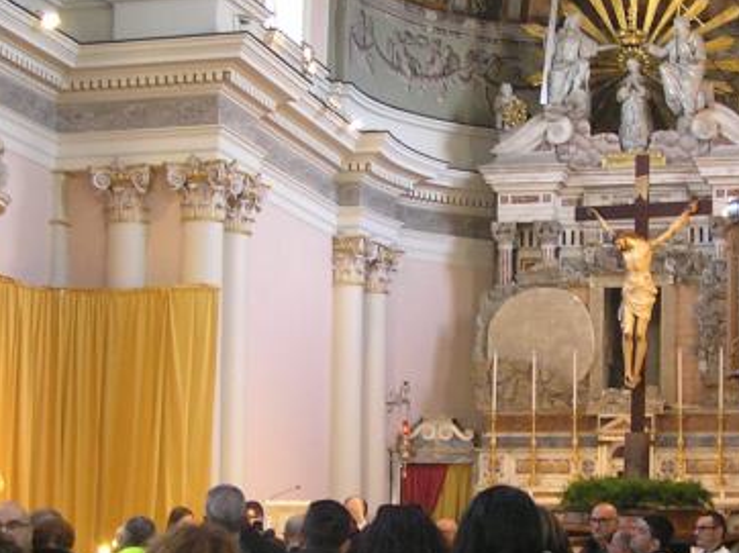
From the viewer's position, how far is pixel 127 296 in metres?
17.9

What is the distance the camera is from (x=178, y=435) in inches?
698

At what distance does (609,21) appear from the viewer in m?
24.4

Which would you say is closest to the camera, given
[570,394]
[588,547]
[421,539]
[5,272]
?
[421,539]

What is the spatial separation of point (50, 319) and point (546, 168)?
321 inches

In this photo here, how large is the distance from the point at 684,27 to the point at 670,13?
82 centimetres

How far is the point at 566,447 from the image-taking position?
22.3m

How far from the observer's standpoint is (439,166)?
2416 cm

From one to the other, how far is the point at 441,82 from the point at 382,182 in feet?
7.92

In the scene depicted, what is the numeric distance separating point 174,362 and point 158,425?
65cm

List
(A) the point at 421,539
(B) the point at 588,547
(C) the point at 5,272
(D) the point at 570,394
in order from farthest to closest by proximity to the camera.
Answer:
(D) the point at 570,394
(C) the point at 5,272
(B) the point at 588,547
(A) the point at 421,539

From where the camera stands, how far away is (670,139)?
2321 cm

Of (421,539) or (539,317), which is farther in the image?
(539,317)

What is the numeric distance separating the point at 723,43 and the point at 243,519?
17.9 metres

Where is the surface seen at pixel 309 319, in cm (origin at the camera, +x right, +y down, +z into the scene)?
(-74, 53, 2174)

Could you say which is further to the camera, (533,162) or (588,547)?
(533,162)

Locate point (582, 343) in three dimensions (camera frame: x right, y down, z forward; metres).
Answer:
(2.77, 0.88, 22.65)

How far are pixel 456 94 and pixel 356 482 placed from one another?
6.03 m

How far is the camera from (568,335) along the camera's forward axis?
74.8 feet

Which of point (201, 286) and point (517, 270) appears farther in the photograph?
point (517, 270)

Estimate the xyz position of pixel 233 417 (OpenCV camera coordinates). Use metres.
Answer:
(-1.41, 1.47, 18.50)

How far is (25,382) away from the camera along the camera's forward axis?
17144 millimetres

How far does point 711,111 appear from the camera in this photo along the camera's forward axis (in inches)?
902
